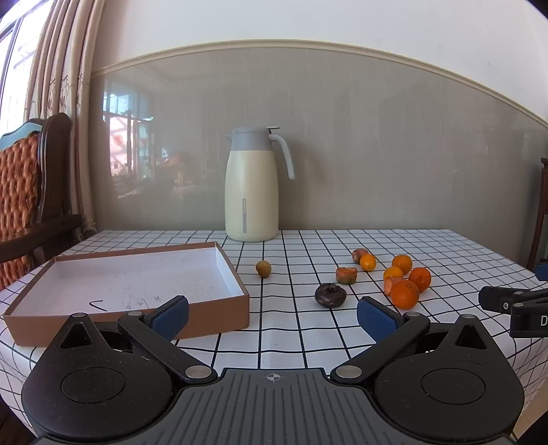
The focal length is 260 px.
1. Horizontally in the photo, is the path from the dark round fruit at pixel column 329, row 295 to the shallow brown box at pixel column 212, row 318 to the right or to the left?
left
2. With respect to the camera, is the dark round fruit at pixel column 329, row 295 moved farther or closer when it's brought to the cream jug?
farther
3. Within the camera frame, is the cream jug situated up or down from the small yellow-green fruit at pixel column 263, row 269?
up
4. Is the shallow brown box at pixel column 212, row 318 closer to the camera or farther from it than the cream jug?
closer
5. The shallow brown box at pixel column 212, row 318 doesn't move. Which direction in the frame, up or down, does the cream jug have to travel to reach it?
down
6. Image question: is the dark round fruit at pixel column 329, row 295 up or down from the cream jug?
down
